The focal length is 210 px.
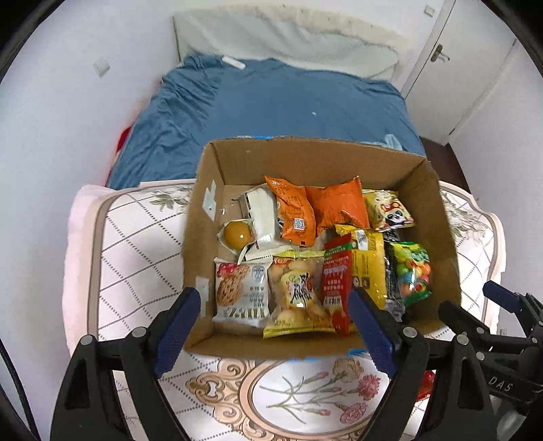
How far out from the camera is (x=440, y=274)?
0.716ft

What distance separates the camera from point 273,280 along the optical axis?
27.4cm

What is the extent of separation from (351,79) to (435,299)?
1.334 metres

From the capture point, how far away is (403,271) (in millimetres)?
245

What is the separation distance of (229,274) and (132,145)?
86.0 centimetres

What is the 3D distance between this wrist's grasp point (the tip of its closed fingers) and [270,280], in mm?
150

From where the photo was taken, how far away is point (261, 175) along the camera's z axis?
310 millimetres

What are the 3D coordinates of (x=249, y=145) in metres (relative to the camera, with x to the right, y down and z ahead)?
(-0.029, -0.117, 0.260)

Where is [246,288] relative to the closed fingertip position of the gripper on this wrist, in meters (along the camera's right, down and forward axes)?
(-0.033, 0.038, 0.138)

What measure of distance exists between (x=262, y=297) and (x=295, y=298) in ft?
0.144

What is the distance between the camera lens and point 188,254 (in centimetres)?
21.7

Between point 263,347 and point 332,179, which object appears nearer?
point 263,347

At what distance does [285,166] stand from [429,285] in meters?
0.275

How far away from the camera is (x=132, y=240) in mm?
276

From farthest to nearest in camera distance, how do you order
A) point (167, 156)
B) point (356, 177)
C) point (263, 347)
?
point (167, 156) > point (356, 177) > point (263, 347)

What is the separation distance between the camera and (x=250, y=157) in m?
0.279

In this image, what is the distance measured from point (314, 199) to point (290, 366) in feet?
0.824

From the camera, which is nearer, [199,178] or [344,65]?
[199,178]

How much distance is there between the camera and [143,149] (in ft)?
2.385

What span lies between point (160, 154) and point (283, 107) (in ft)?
1.951

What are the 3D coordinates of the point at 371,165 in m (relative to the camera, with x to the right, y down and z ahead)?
(0.154, -0.105, 0.286)

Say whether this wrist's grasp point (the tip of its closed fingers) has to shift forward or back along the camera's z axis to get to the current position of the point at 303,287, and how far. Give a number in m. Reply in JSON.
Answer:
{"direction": "forward", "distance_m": 0.127}

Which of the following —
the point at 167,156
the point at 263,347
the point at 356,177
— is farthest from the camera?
the point at 167,156

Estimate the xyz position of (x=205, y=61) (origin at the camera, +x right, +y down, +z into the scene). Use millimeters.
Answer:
(-419, -1099, 952)

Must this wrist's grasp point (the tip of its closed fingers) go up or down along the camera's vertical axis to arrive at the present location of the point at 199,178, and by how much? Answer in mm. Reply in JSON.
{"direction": "up", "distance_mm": 102}

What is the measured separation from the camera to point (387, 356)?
6.7 centimetres
